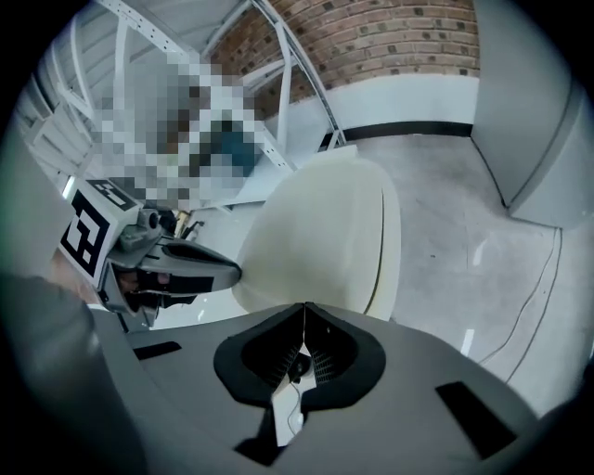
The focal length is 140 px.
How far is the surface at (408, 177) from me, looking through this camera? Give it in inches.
I'd estimate 21.4 in.
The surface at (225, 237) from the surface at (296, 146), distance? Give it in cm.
~91.0 cm
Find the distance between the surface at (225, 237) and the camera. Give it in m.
Maybe 1.121 m.
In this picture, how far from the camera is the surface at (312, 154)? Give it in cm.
Depth: 63.5 cm.
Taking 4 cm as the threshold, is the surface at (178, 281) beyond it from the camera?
Yes
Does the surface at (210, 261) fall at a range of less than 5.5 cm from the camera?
No
